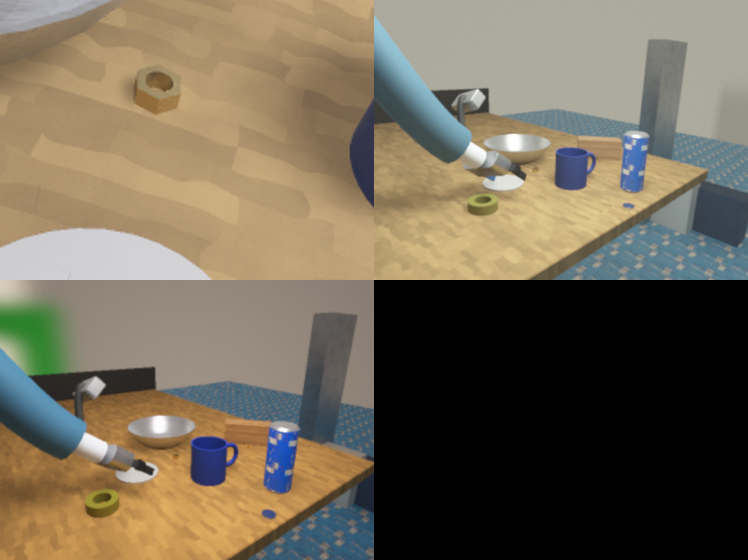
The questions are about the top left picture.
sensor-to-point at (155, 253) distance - 215 mm
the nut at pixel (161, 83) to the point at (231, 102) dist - 28 mm
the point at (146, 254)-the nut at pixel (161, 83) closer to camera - The point at (146, 254)
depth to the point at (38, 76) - 259 mm
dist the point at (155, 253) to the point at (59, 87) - 78 mm
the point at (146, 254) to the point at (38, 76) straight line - 84 mm
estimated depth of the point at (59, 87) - 258 mm
